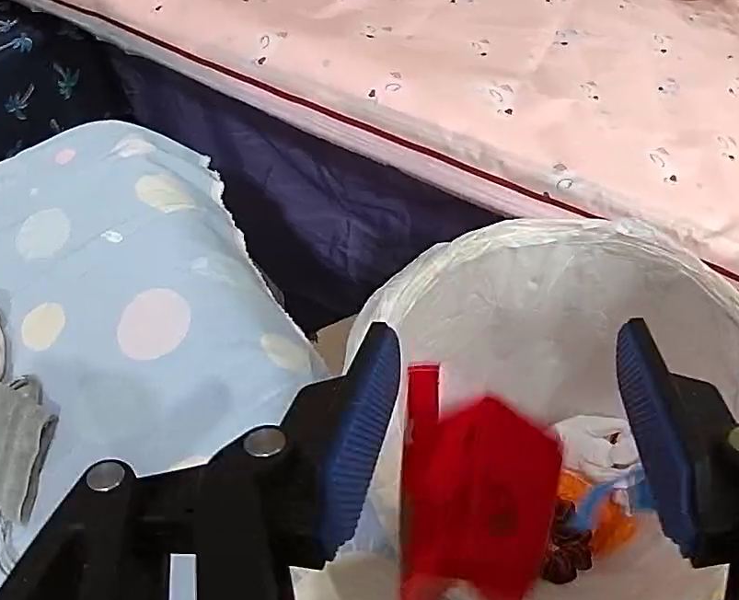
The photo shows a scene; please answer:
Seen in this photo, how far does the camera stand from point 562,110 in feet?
1.240

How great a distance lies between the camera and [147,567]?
7.8cm

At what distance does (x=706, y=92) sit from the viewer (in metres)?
0.406

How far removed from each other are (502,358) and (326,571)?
0.238 m

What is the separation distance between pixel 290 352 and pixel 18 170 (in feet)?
0.936

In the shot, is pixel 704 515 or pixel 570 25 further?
pixel 570 25

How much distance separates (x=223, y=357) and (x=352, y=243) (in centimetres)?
47.4

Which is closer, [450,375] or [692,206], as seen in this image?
[692,206]

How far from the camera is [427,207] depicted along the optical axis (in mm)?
658

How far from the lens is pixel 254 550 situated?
70 mm

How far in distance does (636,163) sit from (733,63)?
0.803 feet

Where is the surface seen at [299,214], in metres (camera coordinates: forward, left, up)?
(0.770, 0.097, 0.113)

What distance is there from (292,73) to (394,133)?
0.320 ft

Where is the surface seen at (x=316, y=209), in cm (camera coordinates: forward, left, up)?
(75.0, 7.2, 11.8)

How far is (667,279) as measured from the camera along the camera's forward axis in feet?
1.077

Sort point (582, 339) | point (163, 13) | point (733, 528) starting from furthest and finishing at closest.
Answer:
1. point (163, 13)
2. point (582, 339)
3. point (733, 528)

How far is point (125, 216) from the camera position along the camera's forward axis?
0.366 metres

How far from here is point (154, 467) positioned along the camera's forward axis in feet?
0.887

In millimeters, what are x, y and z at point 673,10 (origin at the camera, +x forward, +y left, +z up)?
(502, -331, 318)

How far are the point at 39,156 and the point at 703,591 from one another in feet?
1.739

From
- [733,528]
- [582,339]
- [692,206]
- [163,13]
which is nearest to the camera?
[733,528]

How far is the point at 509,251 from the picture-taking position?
1.128ft

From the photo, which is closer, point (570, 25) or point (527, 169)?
point (527, 169)
